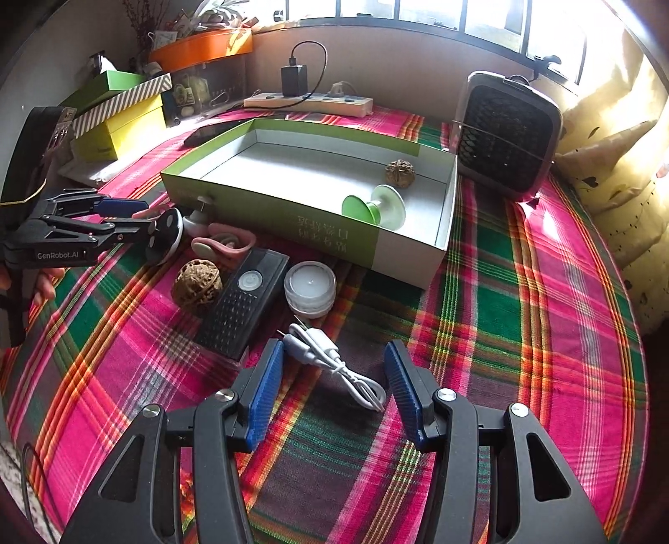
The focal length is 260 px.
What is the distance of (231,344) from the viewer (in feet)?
0.348

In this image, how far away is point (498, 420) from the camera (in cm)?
6.3

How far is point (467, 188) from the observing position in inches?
9.30

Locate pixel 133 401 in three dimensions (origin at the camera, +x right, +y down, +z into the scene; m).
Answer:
(-0.113, 0.068, 0.101)

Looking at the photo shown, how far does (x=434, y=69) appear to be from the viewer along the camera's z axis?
36.8 cm

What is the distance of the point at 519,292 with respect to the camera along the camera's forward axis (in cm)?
15.2

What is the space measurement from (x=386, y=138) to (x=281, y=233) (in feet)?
0.494

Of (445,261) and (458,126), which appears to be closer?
(445,261)

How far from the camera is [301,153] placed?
0.855ft

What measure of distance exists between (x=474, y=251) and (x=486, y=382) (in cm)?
10.4

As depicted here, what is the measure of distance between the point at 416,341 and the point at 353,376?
4.3cm

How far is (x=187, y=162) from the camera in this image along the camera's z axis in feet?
0.679

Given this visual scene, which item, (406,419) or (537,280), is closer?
(406,419)

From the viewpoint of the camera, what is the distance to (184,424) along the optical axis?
0.208 ft

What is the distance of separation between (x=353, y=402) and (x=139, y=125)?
60.2cm

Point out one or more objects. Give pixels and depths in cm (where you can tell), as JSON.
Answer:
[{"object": "coiled white cable", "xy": [335, 364]}, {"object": "small fan heater", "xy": [508, 134], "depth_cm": 18.2}]

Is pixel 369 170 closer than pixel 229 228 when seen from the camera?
No

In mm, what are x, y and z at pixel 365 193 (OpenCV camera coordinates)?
(28, -76, 213)
